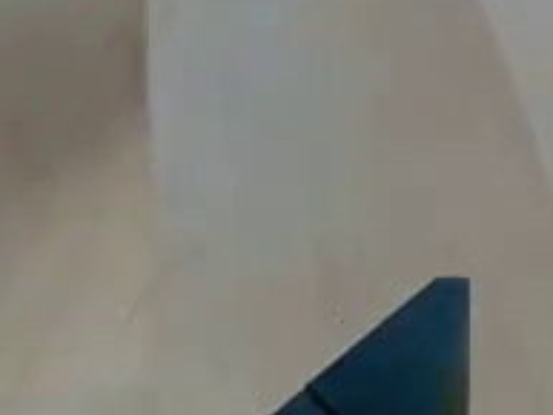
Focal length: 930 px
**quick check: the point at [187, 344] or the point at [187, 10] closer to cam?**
point at [187, 344]

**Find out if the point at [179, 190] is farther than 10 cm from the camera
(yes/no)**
Yes

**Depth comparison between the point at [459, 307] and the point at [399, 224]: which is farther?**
point at [399, 224]

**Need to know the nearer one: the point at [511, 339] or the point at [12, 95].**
point at [511, 339]

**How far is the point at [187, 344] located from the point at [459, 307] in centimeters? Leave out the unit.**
12.2

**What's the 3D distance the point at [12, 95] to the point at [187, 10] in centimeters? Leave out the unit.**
5.2

